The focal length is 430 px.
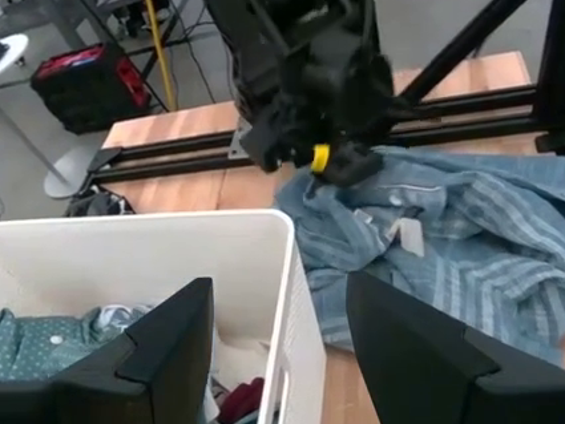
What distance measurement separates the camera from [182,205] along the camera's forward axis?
2.280ft

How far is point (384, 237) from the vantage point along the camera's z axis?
1.505 feet

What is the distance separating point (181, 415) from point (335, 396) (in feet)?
1.349

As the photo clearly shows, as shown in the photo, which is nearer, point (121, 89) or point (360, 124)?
point (360, 124)

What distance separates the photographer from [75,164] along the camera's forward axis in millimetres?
2272

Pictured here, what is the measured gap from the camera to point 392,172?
0.506m

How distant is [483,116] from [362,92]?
324 millimetres

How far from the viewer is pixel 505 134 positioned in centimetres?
60.9

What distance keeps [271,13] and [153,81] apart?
2484 millimetres

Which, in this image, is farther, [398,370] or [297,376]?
[297,376]

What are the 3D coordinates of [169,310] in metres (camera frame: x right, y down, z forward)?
(-0.022, 0.019, 0.081)

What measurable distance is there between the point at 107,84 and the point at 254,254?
209.6cm

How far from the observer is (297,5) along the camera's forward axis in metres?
0.397

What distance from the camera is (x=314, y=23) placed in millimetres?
403

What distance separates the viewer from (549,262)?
1.391 feet

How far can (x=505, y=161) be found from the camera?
52.6cm

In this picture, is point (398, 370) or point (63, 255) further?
point (63, 255)

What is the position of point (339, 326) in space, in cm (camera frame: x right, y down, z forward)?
(6.1, 12.5, 47.6)

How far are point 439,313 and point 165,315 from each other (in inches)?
2.03

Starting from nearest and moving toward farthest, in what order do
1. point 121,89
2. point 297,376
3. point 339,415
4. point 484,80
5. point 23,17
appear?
point 297,376
point 339,415
point 484,80
point 121,89
point 23,17

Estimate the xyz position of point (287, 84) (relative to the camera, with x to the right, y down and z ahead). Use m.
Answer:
(0.004, -0.123, 0.423)

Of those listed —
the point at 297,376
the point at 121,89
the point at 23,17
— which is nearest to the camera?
the point at 297,376

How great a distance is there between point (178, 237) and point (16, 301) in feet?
0.759
